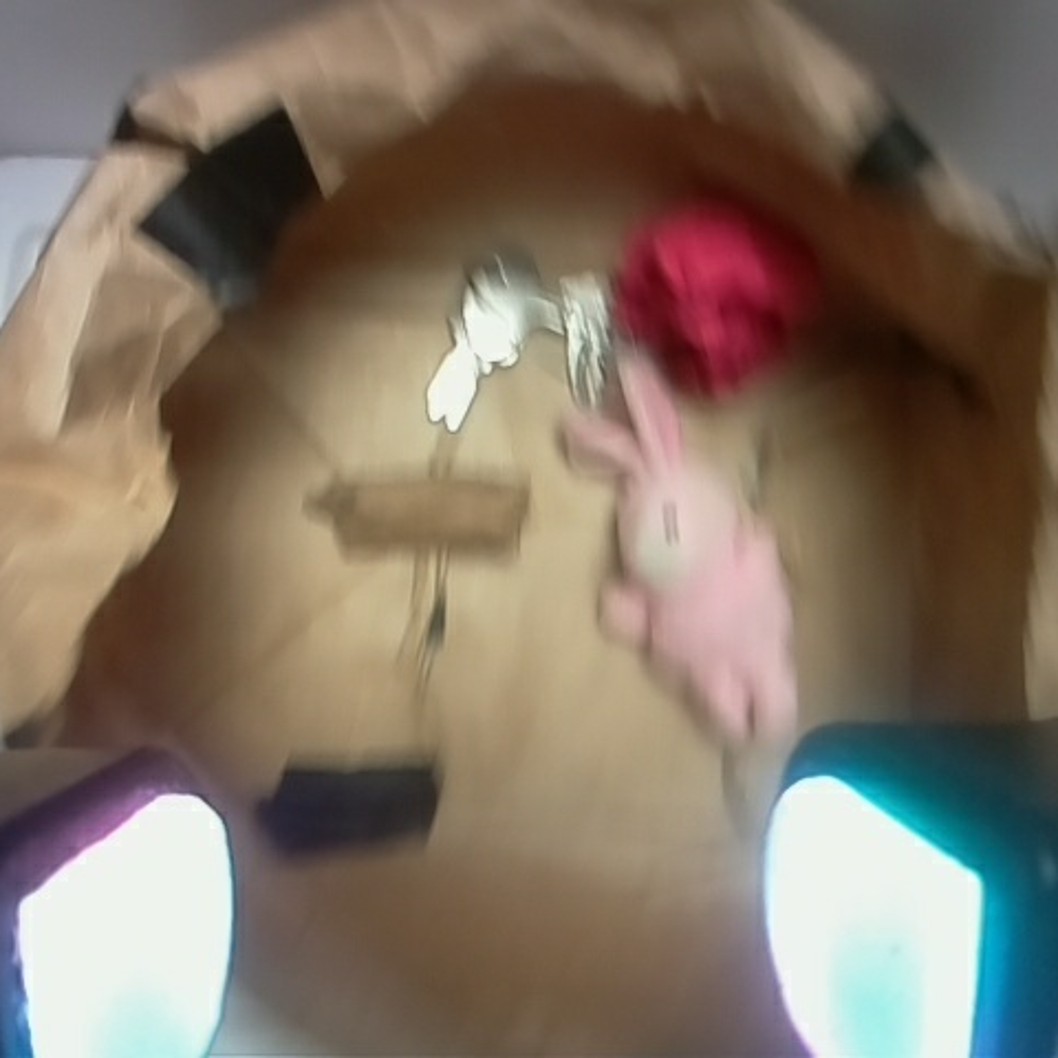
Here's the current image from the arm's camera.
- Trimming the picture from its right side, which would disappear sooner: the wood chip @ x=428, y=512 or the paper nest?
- the wood chip
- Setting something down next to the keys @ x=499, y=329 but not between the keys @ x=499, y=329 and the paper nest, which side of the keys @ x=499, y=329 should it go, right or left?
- right
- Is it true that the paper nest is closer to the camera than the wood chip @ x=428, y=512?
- yes
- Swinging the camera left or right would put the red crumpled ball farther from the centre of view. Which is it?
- left
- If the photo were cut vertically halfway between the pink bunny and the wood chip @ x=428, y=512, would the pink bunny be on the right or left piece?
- right
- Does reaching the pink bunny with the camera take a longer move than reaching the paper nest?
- yes
